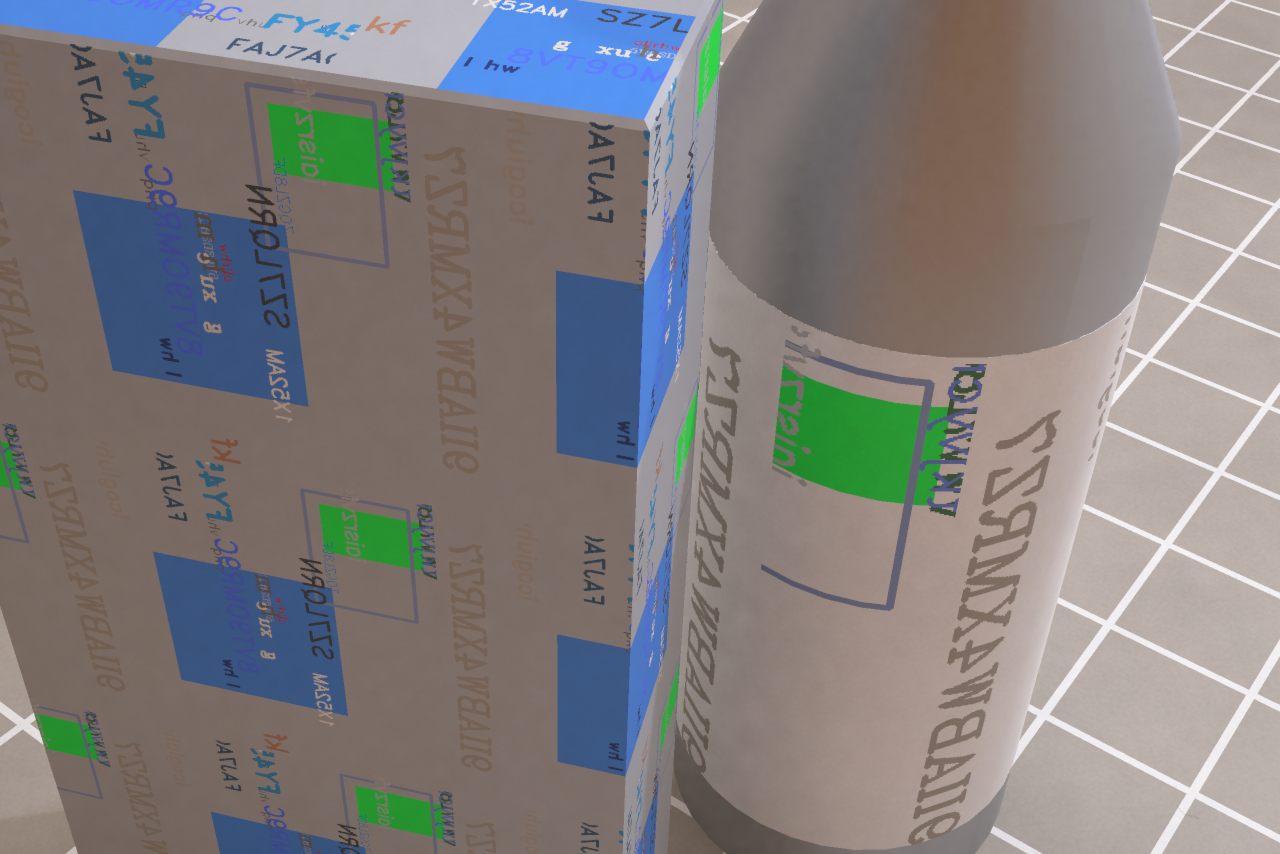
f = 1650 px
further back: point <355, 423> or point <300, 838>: Point <300, 838>
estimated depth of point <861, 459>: 23cm
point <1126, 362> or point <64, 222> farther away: Point <1126, 362>
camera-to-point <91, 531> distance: 22cm
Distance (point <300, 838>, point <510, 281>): 12cm
